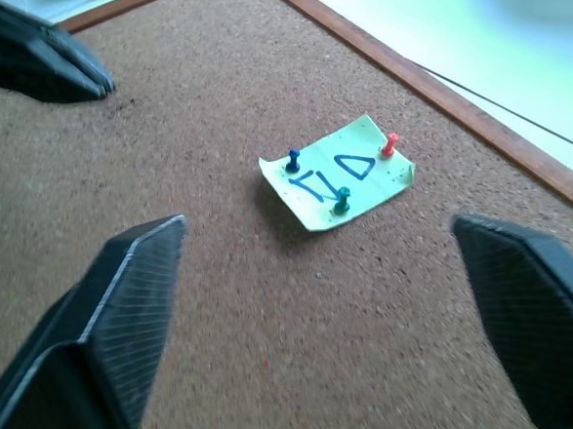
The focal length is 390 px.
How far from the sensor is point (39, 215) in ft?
0.664

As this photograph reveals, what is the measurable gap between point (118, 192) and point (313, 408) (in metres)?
0.147

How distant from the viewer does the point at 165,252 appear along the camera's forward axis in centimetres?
8.7

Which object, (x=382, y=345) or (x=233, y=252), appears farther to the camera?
(x=233, y=252)

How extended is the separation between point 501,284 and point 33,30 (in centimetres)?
20.3

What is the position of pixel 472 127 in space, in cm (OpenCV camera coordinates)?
(11.0, -5.1, 22.6)

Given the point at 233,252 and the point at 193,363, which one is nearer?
the point at 193,363

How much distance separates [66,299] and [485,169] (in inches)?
8.37

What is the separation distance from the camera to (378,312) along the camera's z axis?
0.568 feet

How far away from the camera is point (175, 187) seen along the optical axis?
210mm

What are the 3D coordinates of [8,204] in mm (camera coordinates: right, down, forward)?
(-152, -6, 207)

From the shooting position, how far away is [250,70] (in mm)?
259

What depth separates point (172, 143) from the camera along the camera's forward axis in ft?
0.743

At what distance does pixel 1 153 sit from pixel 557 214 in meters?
0.313

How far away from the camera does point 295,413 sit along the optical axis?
0.153 meters

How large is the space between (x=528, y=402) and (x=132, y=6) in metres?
0.348

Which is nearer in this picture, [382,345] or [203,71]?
[382,345]

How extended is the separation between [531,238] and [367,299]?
10.9cm

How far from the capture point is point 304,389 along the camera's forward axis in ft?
0.516

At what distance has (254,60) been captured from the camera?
0.264 metres

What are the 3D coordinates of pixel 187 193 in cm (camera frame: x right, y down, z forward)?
(-5.3, -1.1, 20.8)

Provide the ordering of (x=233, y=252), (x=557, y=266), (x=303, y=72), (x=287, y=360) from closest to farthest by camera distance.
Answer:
(x=557, y=266), (x=287, y=360), (x=233, y=252), (x=303, y=72)

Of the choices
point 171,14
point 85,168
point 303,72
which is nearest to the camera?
point 85,168
